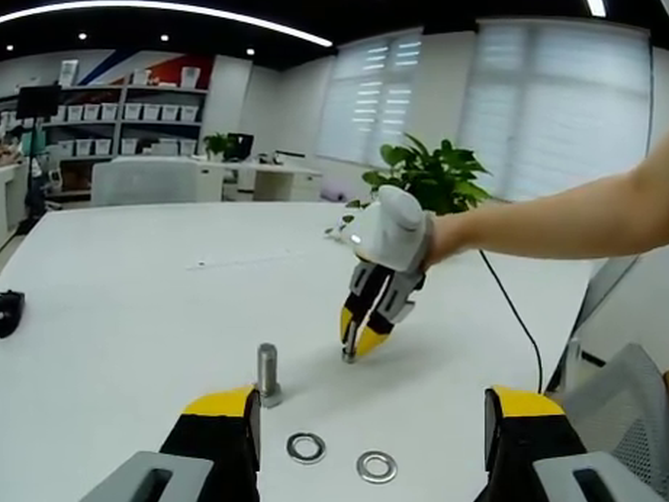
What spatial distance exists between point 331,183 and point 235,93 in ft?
7.513

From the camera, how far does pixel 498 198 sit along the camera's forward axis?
7.096 feet

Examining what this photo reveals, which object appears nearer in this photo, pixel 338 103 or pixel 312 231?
pixel 312 231

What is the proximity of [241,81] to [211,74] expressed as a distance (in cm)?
54.4

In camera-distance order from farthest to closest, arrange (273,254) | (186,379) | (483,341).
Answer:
(273,254), (483,341), (186,379)

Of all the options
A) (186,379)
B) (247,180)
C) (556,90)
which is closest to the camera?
(186,379)

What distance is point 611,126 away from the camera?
136.6 centimetres

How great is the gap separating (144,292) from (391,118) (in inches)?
124.82

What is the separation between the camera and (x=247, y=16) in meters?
2.902

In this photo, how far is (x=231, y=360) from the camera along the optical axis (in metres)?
0.339

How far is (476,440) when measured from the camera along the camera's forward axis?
0.851ft

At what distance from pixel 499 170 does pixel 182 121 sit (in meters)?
4.089

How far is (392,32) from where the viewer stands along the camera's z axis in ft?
9.699

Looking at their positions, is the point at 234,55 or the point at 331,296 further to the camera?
the point at 234,55

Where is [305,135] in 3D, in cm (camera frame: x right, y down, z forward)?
(-44.7, -169.4, 429.2)

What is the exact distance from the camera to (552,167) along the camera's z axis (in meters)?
1.789

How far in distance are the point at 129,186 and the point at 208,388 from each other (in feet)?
4.823

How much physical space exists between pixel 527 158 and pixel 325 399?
7.785 ft

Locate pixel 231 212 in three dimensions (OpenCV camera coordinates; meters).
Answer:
(-0.369, -0.137, 1.049)

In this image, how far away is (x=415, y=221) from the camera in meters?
0.276

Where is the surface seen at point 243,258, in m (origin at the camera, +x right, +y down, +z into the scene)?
(-0.202, 0.017, 0.657)

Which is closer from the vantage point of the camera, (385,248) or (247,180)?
(385,248)

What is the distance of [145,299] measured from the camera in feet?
1.374
